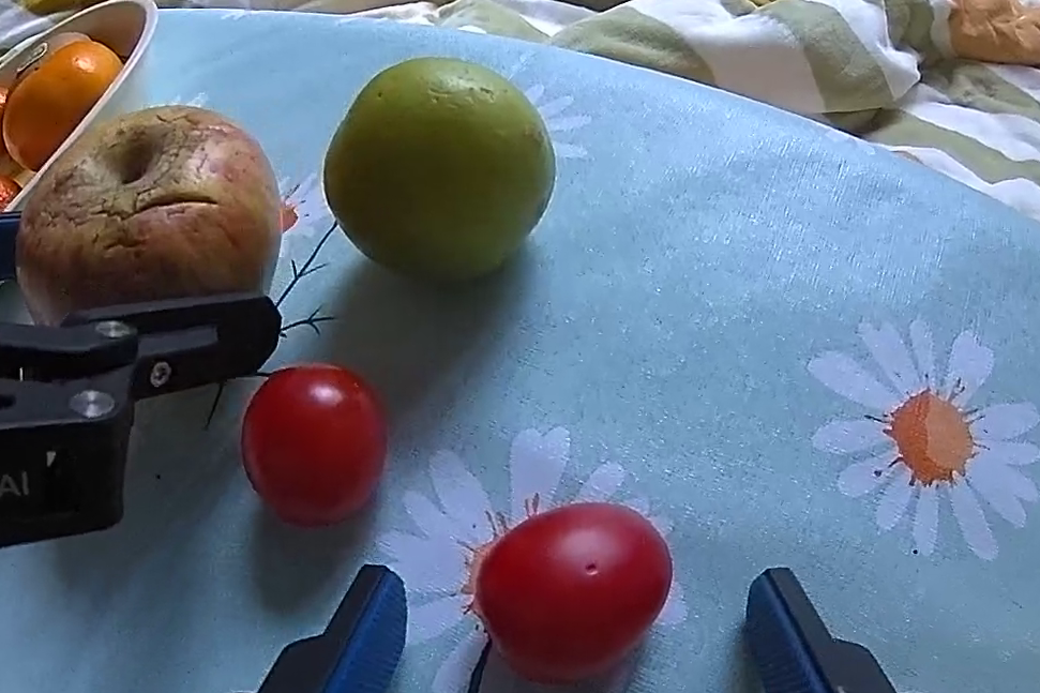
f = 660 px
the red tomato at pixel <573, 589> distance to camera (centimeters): 10.3
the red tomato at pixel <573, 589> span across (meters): 0.035
